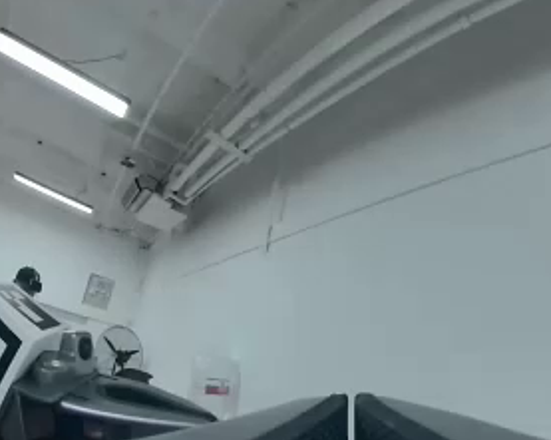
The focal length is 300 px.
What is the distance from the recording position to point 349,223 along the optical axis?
4.992 ft

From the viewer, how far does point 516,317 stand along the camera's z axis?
697 mm

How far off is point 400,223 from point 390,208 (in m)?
0.116

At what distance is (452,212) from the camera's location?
104.4 cm

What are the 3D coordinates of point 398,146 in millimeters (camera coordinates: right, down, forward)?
(621, -396, 1458)

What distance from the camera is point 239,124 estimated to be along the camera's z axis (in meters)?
1.932

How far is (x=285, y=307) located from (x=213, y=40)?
2177 millimetres

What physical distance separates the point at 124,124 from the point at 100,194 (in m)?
1.664

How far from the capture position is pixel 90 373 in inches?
8.36

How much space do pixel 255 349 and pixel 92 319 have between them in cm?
428.2

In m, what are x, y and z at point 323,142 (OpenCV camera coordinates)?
(0.320, -0.549, 2.086)

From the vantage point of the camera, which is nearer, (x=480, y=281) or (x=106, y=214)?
(x=480, y=281)

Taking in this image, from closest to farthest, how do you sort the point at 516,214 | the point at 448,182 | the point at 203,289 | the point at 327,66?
the point at 516,214
the point at 448,182
the point at 327,66
the point at 203,289

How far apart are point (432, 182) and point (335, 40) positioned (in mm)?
794

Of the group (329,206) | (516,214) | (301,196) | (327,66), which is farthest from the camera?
(301,196)

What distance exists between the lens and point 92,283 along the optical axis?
4.886 m

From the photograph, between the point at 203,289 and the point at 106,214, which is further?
the point at 106,214

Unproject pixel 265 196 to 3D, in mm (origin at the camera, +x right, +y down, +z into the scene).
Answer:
(-81, -191, 2450)

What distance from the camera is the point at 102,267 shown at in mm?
5030

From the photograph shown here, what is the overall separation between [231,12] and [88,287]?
4.649 metres

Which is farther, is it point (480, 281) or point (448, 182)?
point (448, 182)

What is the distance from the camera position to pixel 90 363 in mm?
216

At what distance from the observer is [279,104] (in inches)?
70.12
